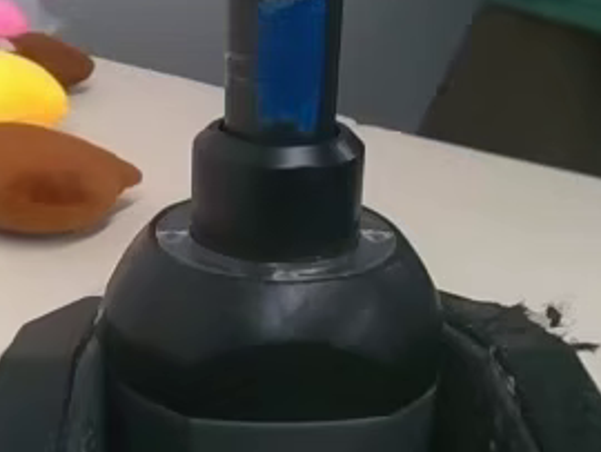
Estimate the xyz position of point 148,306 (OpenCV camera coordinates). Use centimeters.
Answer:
(-1.4, 0.7, 8.0)

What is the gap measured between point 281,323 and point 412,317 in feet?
0.043

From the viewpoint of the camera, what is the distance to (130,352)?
0.264 feet

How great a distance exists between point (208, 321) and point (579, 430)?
0.031 metres

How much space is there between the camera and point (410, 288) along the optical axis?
8.3 cm

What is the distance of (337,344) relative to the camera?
7.7cm

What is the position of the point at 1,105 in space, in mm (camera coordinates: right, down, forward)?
(-179, -72, 509)

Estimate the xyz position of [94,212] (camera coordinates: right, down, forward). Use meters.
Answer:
(-0.100, -0.006, 0.419)

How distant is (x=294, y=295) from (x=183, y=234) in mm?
14

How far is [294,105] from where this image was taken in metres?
0.078

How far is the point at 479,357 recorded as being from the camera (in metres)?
0.081

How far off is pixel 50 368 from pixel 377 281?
0.101 feet

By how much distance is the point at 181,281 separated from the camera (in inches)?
3.12

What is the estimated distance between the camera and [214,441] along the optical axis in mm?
77

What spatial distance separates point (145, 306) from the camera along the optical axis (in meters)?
0.080

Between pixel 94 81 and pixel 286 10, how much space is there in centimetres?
63.4

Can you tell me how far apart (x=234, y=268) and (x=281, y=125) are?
0.013 meters

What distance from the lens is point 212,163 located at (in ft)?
0.264
